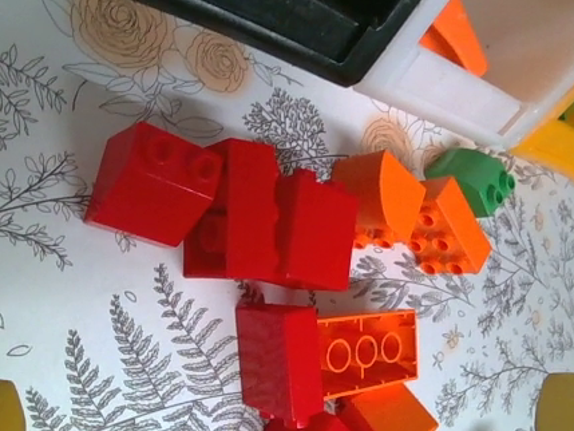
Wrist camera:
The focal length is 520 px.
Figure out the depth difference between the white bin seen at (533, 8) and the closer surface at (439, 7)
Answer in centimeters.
8.0cm
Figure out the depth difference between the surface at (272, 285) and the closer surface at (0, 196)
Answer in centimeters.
6.2cm
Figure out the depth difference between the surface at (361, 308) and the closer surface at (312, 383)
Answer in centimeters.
6.3cm
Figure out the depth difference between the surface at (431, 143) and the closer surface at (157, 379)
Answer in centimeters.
11.4cm
